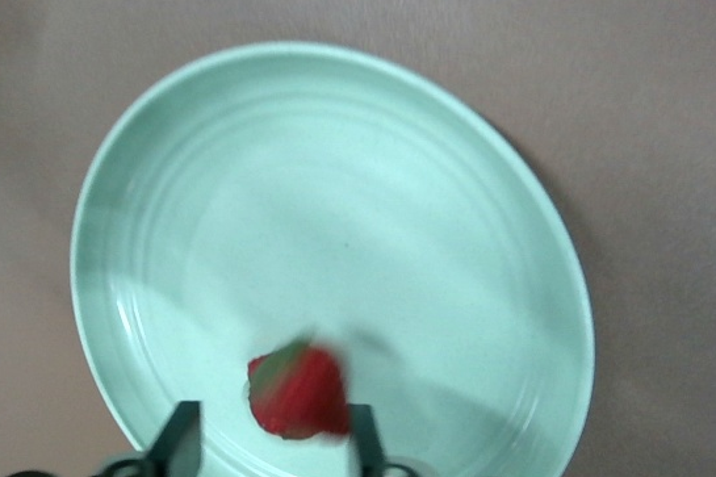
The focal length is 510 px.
How wide is the small red strawberry near (296,383) from the gripper's point of view?
approximately 3.5 cm
From where this photo was taken, how far away is the small red strawberry near (296,383)?
approximately 18.3 cm
